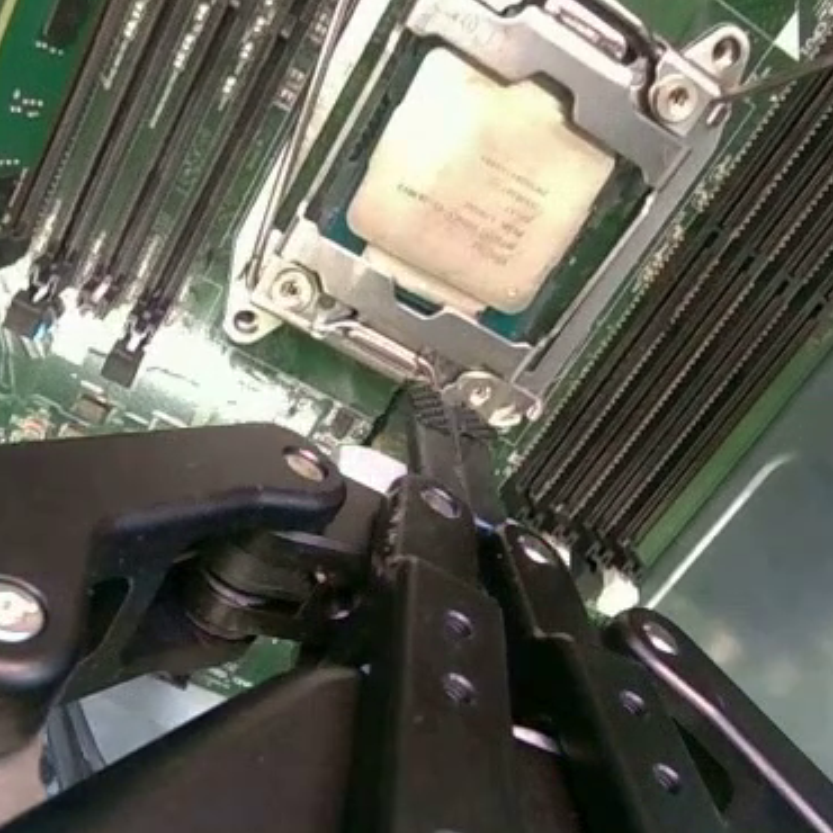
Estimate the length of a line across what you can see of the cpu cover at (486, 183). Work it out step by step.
Physical size ≈ 7.6 cm
Edge pixels: (309, 106), (646, 252)
Size in pixels = √((646 - 309)² + (252 - 106)²) = 367 px
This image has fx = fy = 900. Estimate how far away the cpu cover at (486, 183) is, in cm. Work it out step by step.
Depth = focal length × physical size / size in pixels = 900 × 7.6 / 367 = 18.6 cm
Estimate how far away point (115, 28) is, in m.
0.16
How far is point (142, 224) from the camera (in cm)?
18.0
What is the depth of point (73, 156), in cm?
17.2
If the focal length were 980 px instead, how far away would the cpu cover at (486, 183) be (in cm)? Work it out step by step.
Depth = focal length × physical size / size in pixels = 980 × 7.6 / 367 = 20.3 cm
